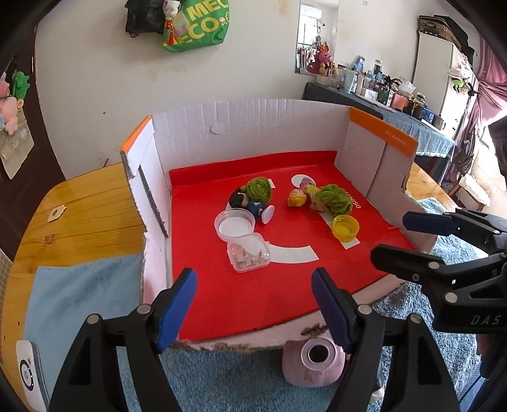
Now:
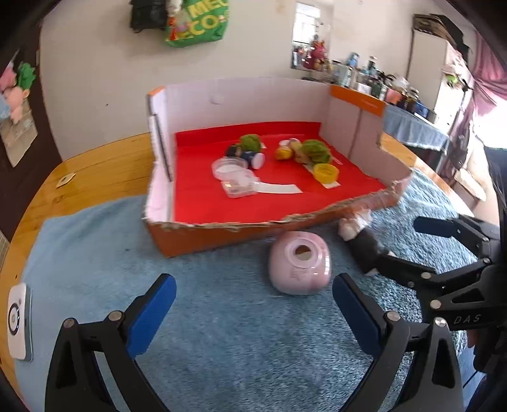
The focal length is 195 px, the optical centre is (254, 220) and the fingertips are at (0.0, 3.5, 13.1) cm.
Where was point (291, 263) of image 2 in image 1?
[305, 366]
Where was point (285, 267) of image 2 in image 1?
[299, 369]
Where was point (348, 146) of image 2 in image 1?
[368, 184]
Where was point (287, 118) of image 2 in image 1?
[299, 148]
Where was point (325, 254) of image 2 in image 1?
[341, 353]
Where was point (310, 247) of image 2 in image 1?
[326, 346]
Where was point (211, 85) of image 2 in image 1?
[209, 111]
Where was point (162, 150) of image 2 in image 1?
[153, 208]
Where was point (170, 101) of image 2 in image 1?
[161, 135]
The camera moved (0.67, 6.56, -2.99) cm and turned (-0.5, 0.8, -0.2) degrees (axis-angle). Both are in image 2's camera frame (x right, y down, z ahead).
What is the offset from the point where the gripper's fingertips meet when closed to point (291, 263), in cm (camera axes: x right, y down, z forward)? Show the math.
Same point in image 1: (305, 366)
Lens distortion: too large to triangulate
Estimated depth ≈ 12.9 cm
Right of the camera ≈ 2.5 cm
Down from the camera ≈ 3.0 cm
Offset = (right, down, depth) - fingertips = (2.5, 3.0, 12.9) - (0.0, 3.5, 13.1) = (2.5, -0.5, -0.2) cm
If I closed now, would that point be between the fingertips? maybe
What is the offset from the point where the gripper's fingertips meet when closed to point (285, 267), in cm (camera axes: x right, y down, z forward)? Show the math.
Same point in image 1: (299, 369)
Lens distortion: too large to triangulate
Estimated depth ≈ 12.9 cm
Right of the camera = (x - centre x) · depth / focal length = (285 - 254) · 12.9 / 195 = 2.1 cm
Down from the camera = (y - centre y) · depth / focal length = (267 - 220) · 12.9 / 195 = 3.1 cm
Offset = (right, down, depth) - fingertips = (2.1, 3.1, 12.9) - (0.0, 3.5, 13.1) = (2.1, -0.4, -0.2) cm
If I closed now, would that point be between the fingertips? maybe
